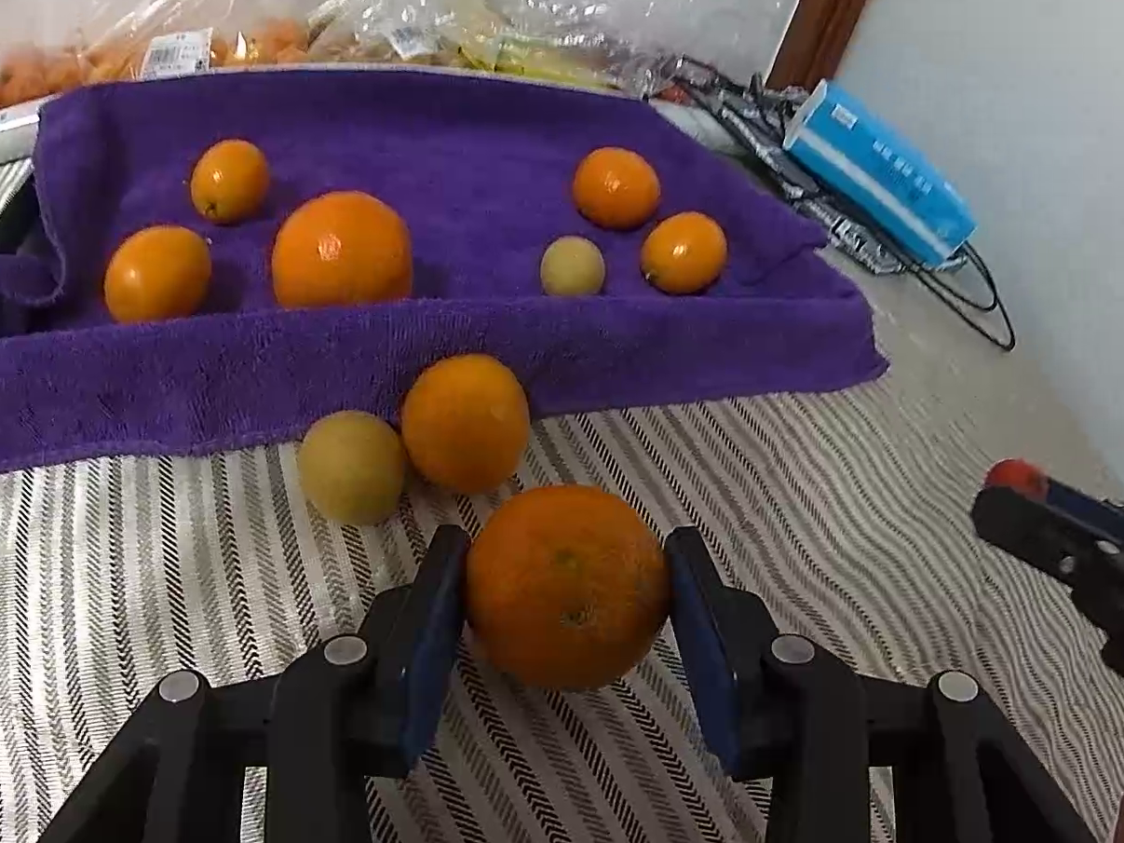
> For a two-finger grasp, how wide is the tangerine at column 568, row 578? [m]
0.039 m
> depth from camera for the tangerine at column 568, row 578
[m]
0.098 m
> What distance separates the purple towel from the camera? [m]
0.120 m
